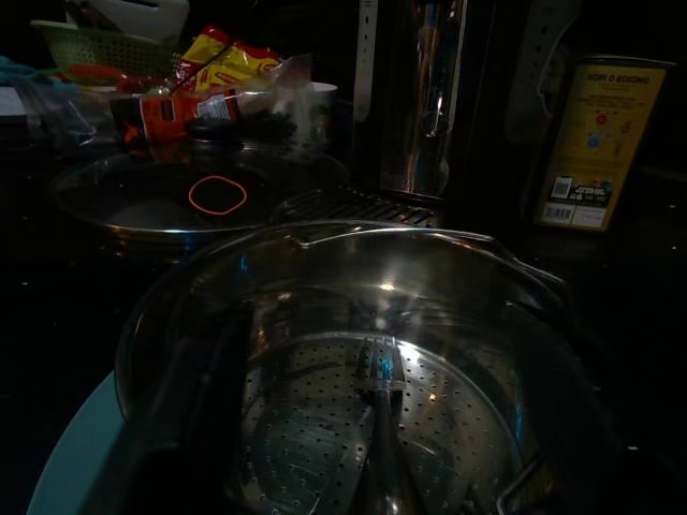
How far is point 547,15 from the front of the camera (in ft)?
0.898

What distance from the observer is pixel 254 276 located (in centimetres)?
19.0

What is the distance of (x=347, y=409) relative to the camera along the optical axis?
0.176m

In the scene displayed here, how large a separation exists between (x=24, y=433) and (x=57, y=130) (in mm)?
389

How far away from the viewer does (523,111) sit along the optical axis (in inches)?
11.74

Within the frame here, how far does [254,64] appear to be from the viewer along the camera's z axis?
57.3cm

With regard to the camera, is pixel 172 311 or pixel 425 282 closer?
pixel 172 311

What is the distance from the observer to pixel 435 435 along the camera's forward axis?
0.549 ft

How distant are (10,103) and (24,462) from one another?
0.629 metres

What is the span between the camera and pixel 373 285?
204 millimetres

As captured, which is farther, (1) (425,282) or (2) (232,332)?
(1) (425,282)

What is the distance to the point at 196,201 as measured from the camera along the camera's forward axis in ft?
1.151

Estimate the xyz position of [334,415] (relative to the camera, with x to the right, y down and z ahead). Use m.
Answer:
(-0.004, 0.066, 0.173)

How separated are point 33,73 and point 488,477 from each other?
0.854 m

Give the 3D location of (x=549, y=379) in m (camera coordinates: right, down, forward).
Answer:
(0.040, 0.025, 0.085)

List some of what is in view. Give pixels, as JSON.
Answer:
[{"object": "perforated steamer insert", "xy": [376, 430]}]

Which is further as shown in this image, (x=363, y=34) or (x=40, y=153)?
(x=40, y=153)

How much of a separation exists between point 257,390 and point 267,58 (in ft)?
1.675
